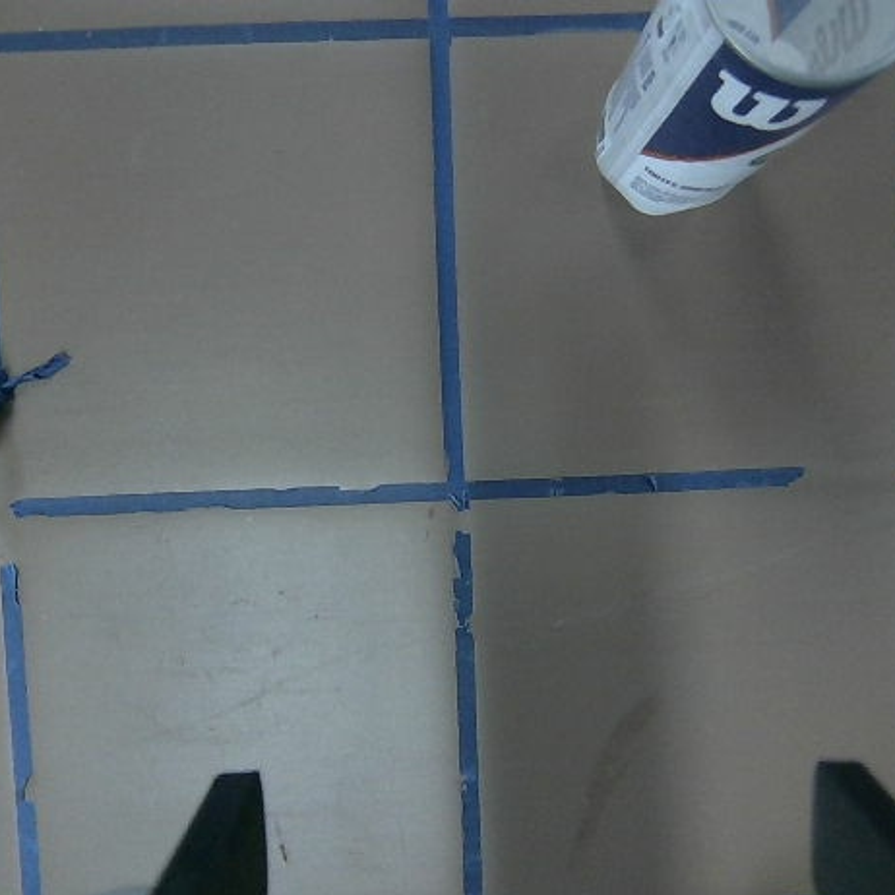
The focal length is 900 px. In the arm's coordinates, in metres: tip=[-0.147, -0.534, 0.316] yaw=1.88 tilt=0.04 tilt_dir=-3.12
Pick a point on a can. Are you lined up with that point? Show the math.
Can: at (719, 117)
Going straight down, the gripper lands at: (479, 537)
Offset right in the image ≈ 0.081 m
Offset up in the image ≈ 0.169 m
Image right, in the arm's axes = (cos(yaw), sin(yaw)) = (cos(1.88), sin(1.88)) = (-0.304, 0.953)
Image up, in the arm's axes = (-sin(yaw), cos(yaw)) = (-0.953, -0.304)
Move = offset right × image right + offset up × image up = 0.081 × (-0.304, 0.953) + 0.169 × (-0.953, -0.304) = (-0.186, 0.026) m
New position = tip + move = (-0.147, -0.534) + (-0.186, 0.026) = (-0.333, -0.508) m
Length of the move = √((-0.186)² + 0.026²) = 0.188 m
Lined up (within 0.02 m)? 0.188 ≥ 0.02, so no
